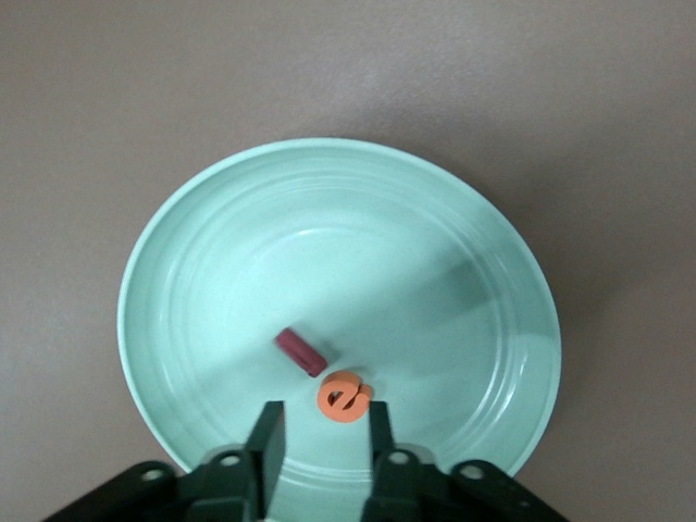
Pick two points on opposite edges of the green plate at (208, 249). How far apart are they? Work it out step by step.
Real size ≈ 19.0 cm
Edge pixels: (129, 386), (538, 266)
Size in pixels = √((538 - 129)² + (386 - 266)²) = 426 px
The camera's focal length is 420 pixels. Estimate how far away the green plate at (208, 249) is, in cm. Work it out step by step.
Depth = focal length · real size / size in pixels = 420 · 19.0 / 426 = 18.7 cm
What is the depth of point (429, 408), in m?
0.207
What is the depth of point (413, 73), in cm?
17.0
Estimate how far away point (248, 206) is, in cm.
18.6
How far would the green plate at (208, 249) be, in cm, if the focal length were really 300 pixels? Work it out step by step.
Depth = focal length · real size / size in pixels = 300 · 19.0 / 426 = 13.4 cm
